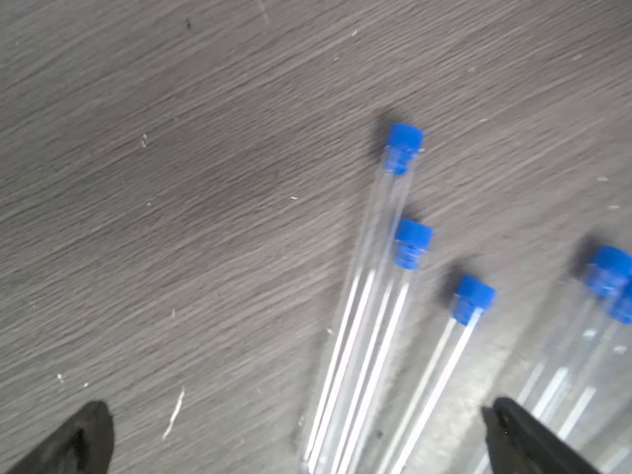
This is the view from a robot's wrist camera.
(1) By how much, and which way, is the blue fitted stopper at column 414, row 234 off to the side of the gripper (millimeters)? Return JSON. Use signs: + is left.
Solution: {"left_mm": -60}
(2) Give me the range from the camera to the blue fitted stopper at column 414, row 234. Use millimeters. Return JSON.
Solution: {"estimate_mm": 181}
